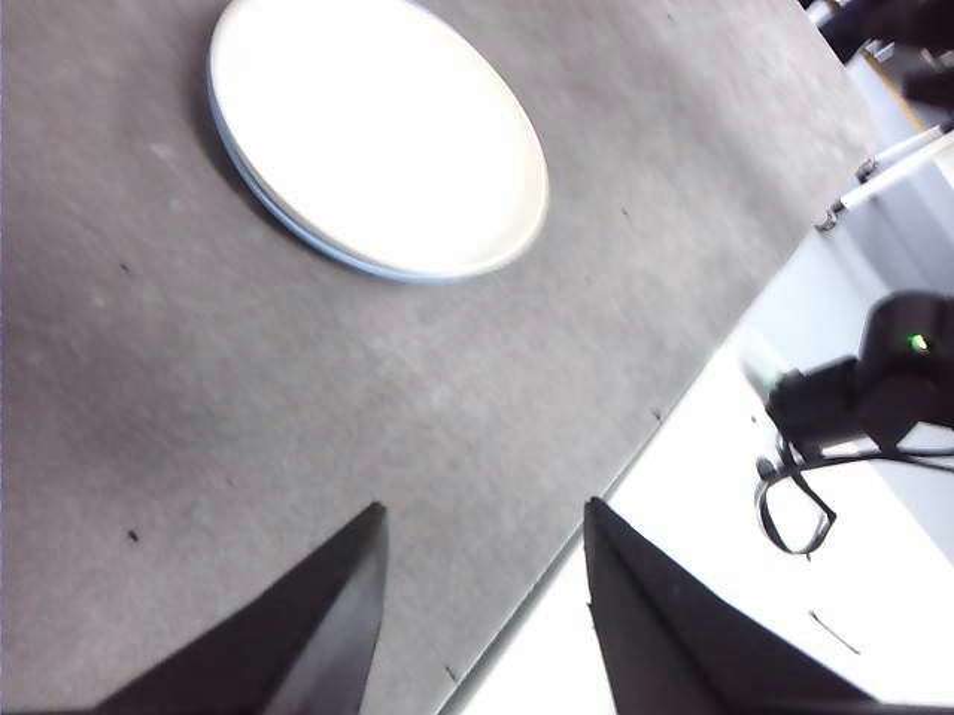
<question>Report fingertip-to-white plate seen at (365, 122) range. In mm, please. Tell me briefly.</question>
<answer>342 mm in a straight line.</answer>
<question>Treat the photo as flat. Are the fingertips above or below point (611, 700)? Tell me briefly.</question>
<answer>In the photo, the fingertips are above point (611, 700).</answer>
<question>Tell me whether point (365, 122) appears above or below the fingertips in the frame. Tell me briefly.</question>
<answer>In the frame, point (365, 122) is above the fingertips.</answer>
